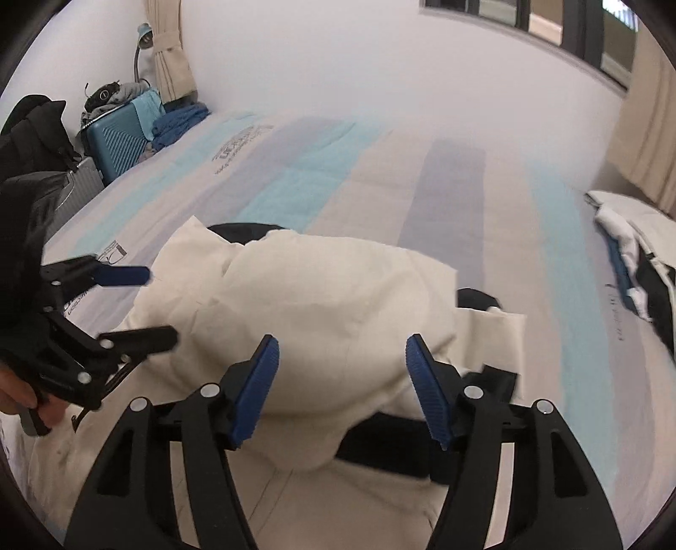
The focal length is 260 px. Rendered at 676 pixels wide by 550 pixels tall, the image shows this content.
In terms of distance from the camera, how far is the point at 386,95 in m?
0.636

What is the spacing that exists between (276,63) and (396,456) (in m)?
1.037

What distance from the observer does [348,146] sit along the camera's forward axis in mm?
615

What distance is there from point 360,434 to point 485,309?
192mm

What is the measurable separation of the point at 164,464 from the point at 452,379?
0.339 feet

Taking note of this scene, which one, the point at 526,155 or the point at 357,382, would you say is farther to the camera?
the point at 526,155

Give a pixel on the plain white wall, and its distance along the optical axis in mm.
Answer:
[380,64], 568 mm

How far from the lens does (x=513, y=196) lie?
0.480 meters

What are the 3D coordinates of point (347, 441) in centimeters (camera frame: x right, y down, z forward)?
(0.2, 14.0, 18.8)

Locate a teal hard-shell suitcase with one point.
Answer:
[123, 136]

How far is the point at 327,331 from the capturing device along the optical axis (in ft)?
0.694

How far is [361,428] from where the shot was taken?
0.624 feet

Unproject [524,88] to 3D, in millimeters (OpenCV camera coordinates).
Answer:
(489, -514, 442)

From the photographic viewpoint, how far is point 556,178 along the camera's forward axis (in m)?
0.528

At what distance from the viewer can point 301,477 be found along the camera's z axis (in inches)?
6.91

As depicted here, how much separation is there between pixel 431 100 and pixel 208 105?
913mm

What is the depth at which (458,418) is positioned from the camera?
0.214 ft

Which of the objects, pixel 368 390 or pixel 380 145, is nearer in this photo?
pixel 368 390

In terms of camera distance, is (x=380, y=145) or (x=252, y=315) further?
(x=380, y=145)
